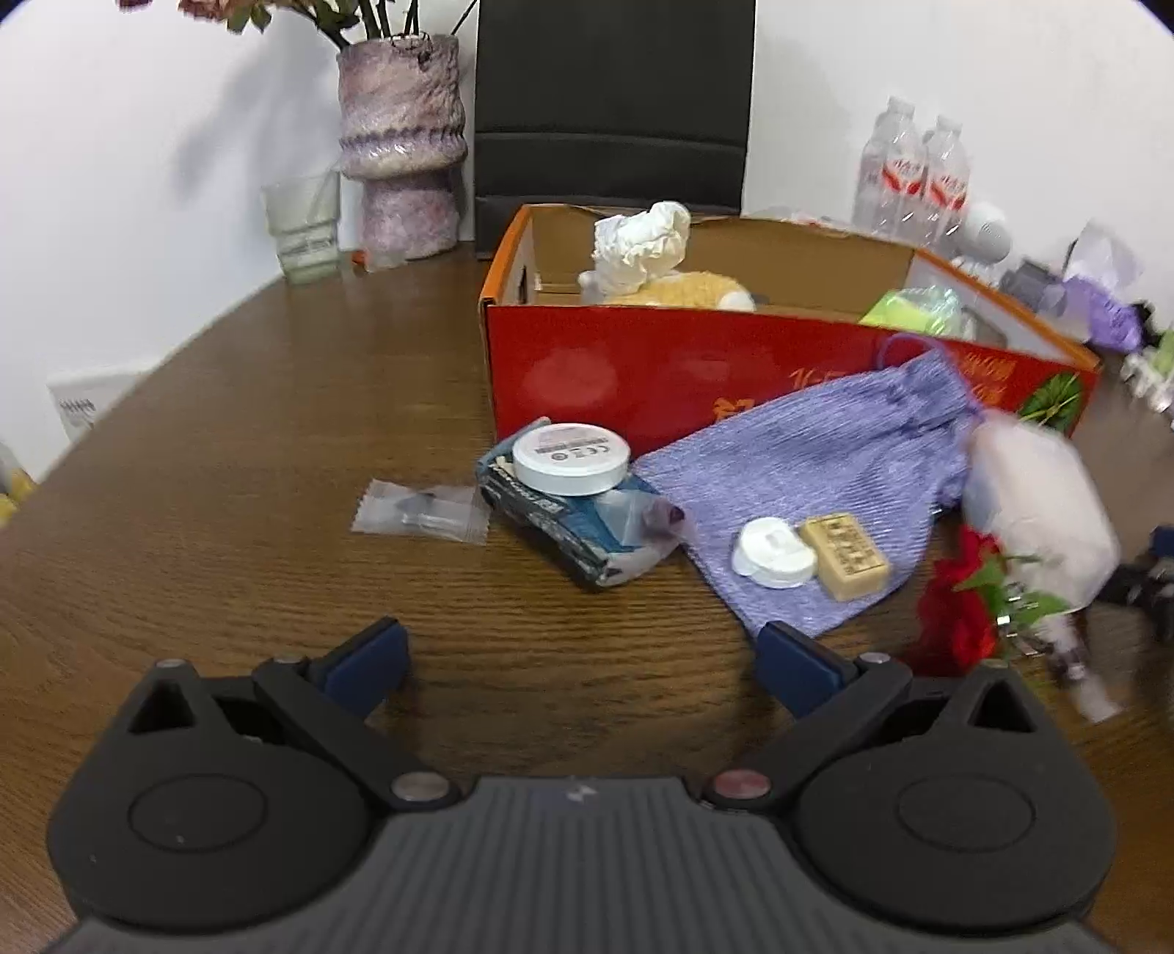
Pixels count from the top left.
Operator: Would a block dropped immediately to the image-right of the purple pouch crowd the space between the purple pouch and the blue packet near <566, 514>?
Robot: no
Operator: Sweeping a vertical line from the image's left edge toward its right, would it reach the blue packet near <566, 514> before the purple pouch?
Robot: yes
